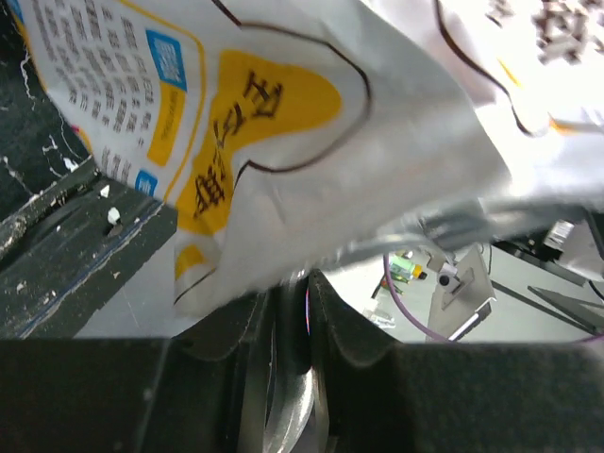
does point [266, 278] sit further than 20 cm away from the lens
no

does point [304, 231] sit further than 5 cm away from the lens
yes

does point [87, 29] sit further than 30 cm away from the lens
no

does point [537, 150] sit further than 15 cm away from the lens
no

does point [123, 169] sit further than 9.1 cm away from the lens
yes

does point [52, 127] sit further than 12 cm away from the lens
yes

